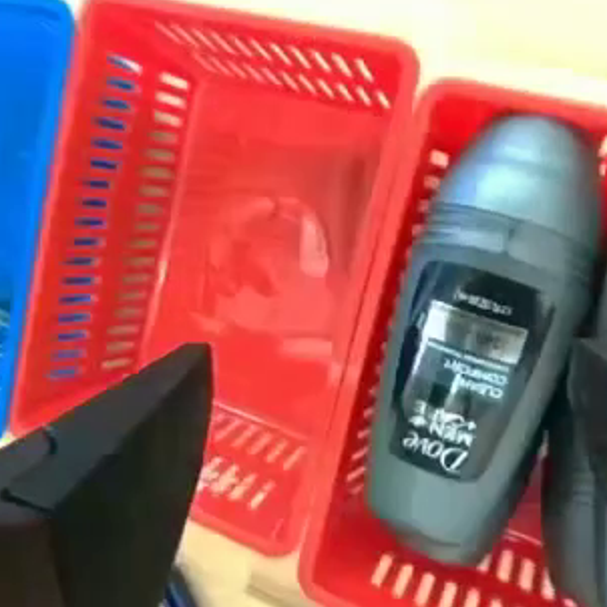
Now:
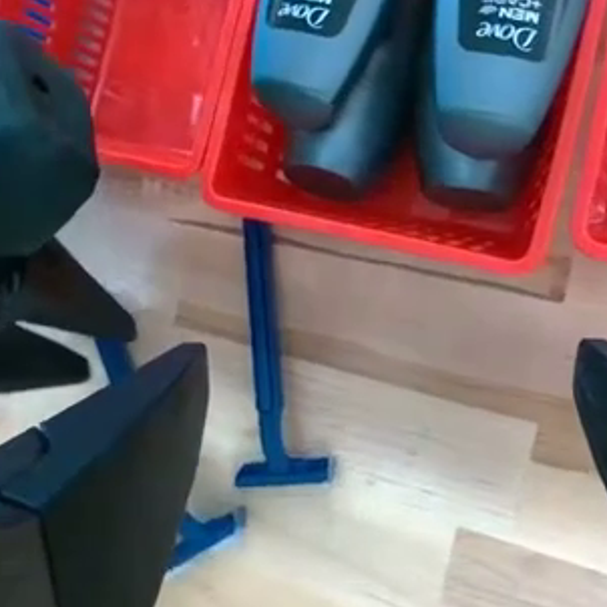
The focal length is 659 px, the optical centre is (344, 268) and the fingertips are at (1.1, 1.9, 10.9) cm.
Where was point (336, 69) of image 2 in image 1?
[474, 517]
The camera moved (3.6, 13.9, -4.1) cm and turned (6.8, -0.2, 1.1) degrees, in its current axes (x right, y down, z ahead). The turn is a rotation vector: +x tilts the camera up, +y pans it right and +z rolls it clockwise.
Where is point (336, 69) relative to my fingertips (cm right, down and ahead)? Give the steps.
Same point in image 1: (474, 517)
Lens distortion: small
With the camera's turn undone = (474, 517) rotated by (-6.8, 0.2, -1.1) degrees = (489, 608)
Disparity in y = 608 - 69 = 539 px
Pixels from centre = 608 - 268 = 340 px
Depth = (focal length * move down - pixels from centre * move ahead) / disparity = (659 * 13.9 - 340 * (-4.1)) / 539 = (9160.1 - (-1394)) / 539 = 10554.1 / 539 = 19.6 cm
Right of the camera = (x - centre x) * depth / focal length = (336 - 344) * 19.6 / 659 = -0.2 cm
Down from the camera = (y - centre y) * depth / focal length = (69 - 268) * 19.6 / 659 = -5.9 cm
Offset = (right, down, depth) - fingertips = (-0.2, -5.9, 19.6) - (1.1, 1.9, 10.9) = (-1.3, -7.8, 8.7) cm
Between the fingers? no
